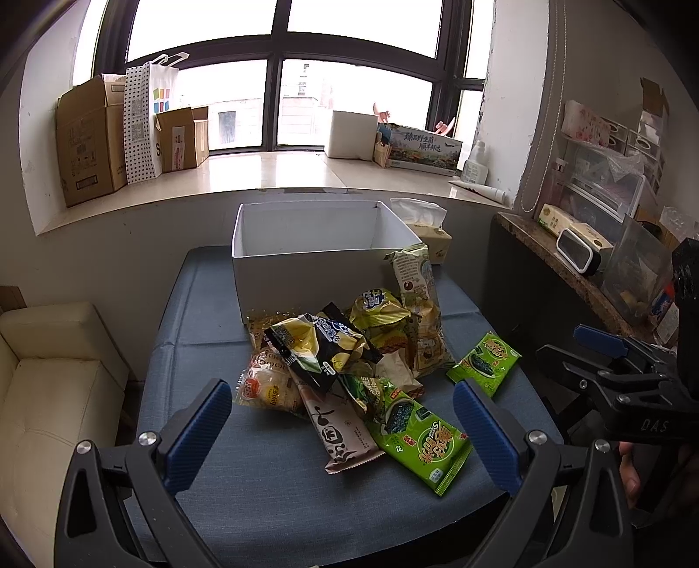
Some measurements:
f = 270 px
| deeper object, the point at <214, 303> vs the point at <530, 261> | point at <530, 261> |
| the point at <530, 366> camera depth (cm) | 112.8 |
| camera-to-point at <151, 398> distance (cm) | 26.8 |
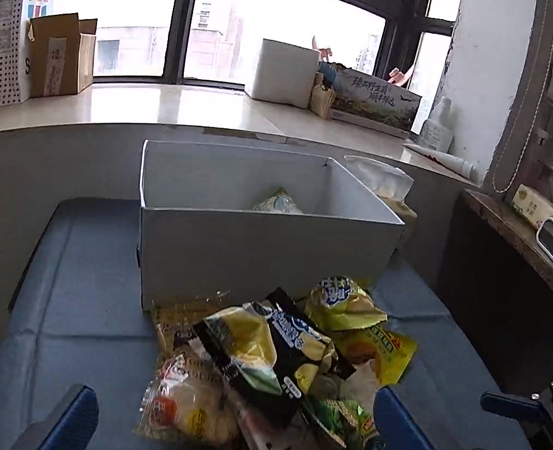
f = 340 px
| deeper object, the point at <469, 238> vs the point at <454, 424> | point at <469, 238> |
| the point at <458, 235> camera depth (cm) | 81.4 |
| camera-to-point at <343, 319> distance (cm) | 30.2 |
